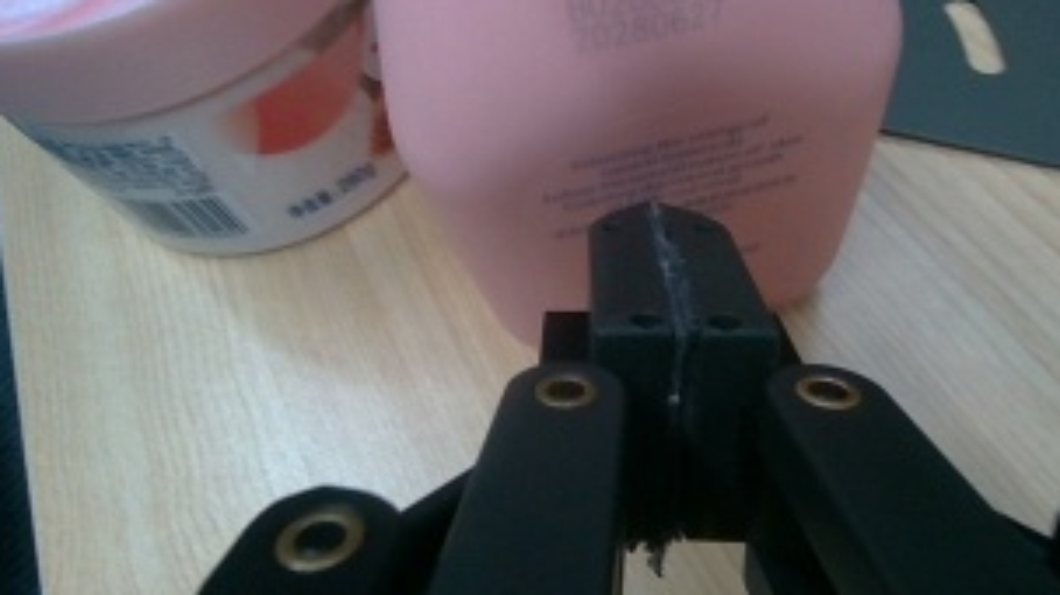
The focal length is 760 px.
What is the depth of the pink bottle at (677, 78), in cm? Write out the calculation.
True size ~ 6.9 cm
Endpoints: (386, 78), (890, 78)
Size in pixels = 890 - 386 = 504 px
Distance = focal length * true size / size in pixels = 760 * 6.9 / 504 = 10.4 cm
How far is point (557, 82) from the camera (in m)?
0.103
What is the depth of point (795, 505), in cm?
6.7
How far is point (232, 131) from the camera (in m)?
0.146
